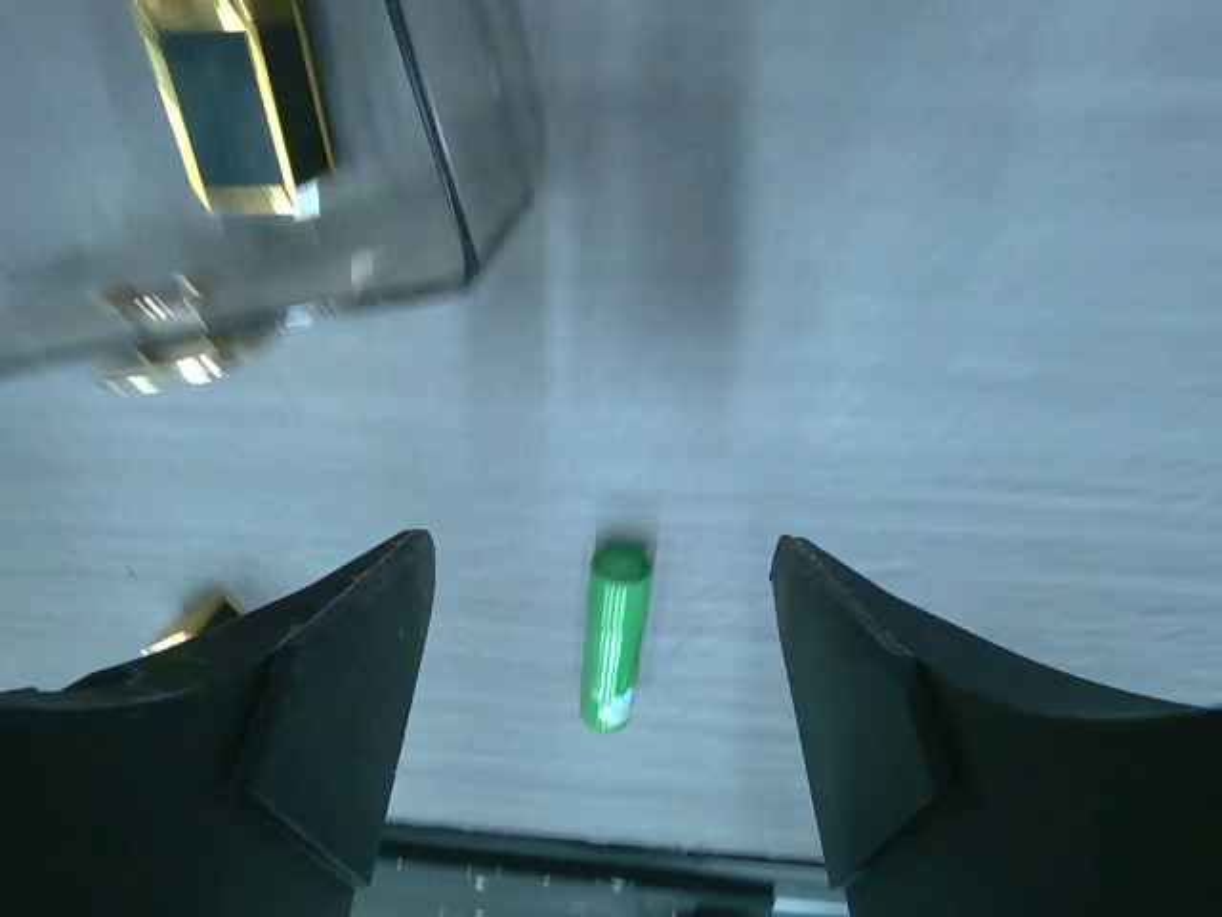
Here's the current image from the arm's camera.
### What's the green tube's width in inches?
~0.7 in

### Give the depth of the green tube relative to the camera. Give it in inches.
~8.7 in

